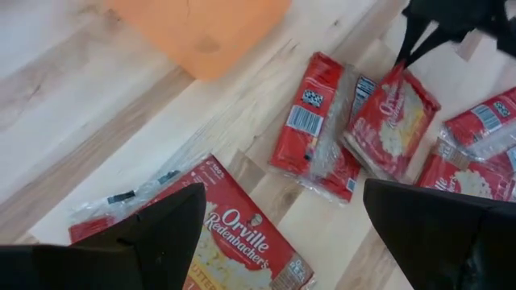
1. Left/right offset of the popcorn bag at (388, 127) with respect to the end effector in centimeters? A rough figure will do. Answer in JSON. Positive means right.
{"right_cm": 15}
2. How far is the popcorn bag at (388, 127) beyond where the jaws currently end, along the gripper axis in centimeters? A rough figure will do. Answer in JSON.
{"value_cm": 22}
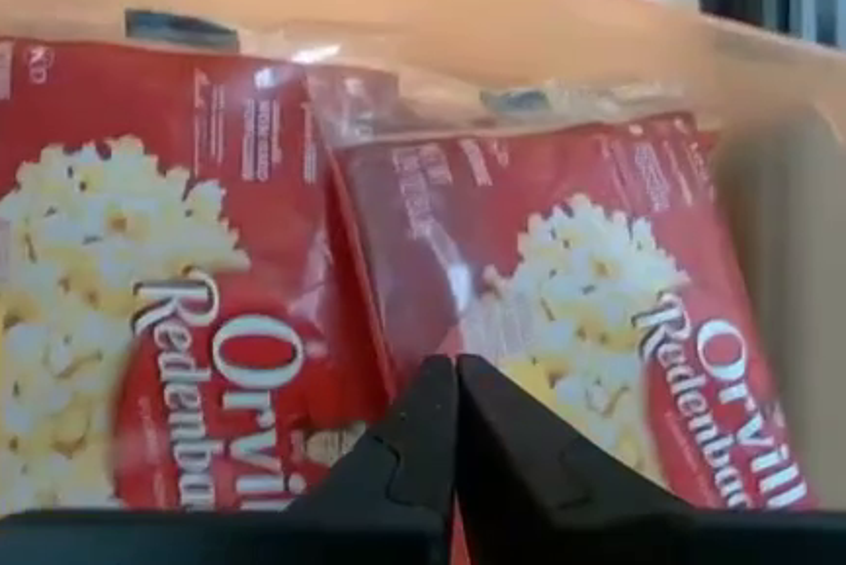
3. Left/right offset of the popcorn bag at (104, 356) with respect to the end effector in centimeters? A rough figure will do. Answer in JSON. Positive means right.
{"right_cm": -6}
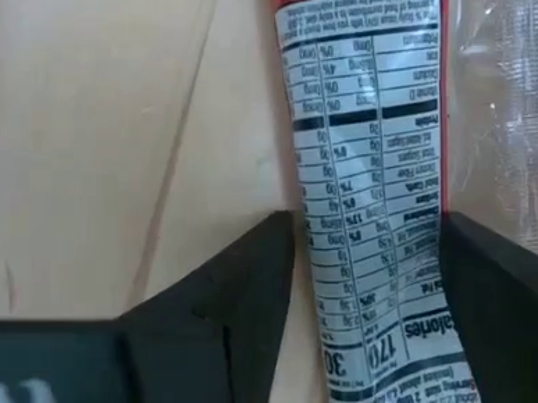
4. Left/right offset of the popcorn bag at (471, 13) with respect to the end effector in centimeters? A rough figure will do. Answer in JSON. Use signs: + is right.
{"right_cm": 2}
